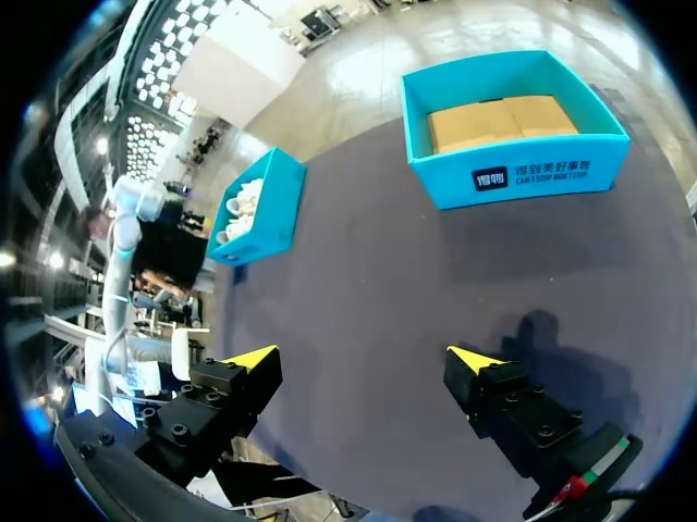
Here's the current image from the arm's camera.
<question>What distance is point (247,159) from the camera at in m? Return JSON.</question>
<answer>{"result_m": 3.507}</answer>
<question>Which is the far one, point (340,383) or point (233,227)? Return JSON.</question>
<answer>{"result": "point (233,227)"}</answer>
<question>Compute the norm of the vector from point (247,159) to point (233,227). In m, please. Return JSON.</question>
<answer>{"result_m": 3.825}</answer>
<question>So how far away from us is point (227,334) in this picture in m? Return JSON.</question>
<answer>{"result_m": 0.739}</answer>
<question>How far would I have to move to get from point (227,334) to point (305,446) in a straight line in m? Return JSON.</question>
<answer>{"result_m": 0.528}</answer>
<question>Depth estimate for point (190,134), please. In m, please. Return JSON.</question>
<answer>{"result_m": 4.732}</answer>
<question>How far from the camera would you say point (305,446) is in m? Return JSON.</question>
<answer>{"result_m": 0.421}</answer>
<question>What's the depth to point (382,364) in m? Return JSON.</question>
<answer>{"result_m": 0.387}</answer>
